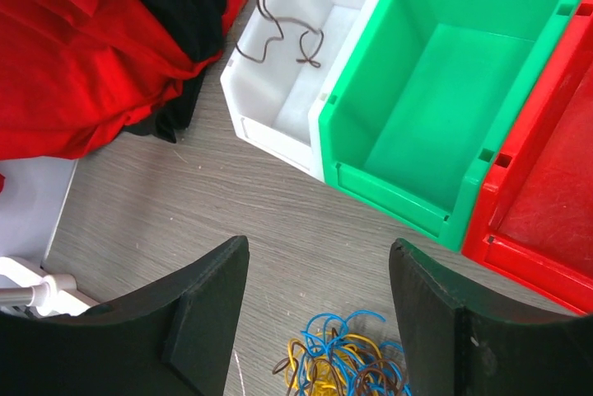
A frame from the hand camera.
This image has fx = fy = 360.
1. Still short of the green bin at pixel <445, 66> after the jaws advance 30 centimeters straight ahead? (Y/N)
N
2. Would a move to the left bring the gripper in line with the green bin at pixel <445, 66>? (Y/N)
N
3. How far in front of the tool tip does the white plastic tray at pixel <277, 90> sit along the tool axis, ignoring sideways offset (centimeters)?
24.3 centimeters
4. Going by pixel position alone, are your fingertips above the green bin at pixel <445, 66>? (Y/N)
N
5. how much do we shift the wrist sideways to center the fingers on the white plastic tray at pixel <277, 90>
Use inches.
Left 1.7 inches
